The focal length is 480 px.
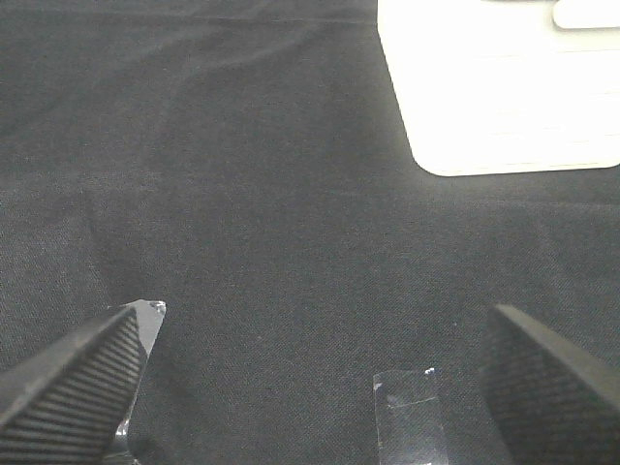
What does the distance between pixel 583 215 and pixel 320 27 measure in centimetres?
40.3

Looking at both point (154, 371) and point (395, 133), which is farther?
point (395, 133)

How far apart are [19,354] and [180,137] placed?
25.4 centimetres

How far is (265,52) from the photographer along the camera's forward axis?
0.619m

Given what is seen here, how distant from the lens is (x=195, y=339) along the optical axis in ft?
1.241

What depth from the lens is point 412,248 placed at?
1.418ft

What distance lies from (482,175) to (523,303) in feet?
0.467

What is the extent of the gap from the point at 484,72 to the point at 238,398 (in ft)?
1.028

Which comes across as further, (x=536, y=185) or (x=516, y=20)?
(x=536, y=185)

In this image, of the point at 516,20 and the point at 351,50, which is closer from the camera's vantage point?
the point at 516,20

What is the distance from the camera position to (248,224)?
44.8cm

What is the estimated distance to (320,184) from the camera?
479 mm

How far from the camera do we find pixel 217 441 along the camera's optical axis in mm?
333

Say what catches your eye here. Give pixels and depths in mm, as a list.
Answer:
- white box (494, 87): 400 mm

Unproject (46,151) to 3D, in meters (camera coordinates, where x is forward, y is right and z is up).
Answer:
(0.506, -0.272, 0.066)

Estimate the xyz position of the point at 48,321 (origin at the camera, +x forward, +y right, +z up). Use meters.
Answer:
(0.387, -0.207, -0.083)

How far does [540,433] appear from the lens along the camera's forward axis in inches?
3.64

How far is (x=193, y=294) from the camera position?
1.321 feet
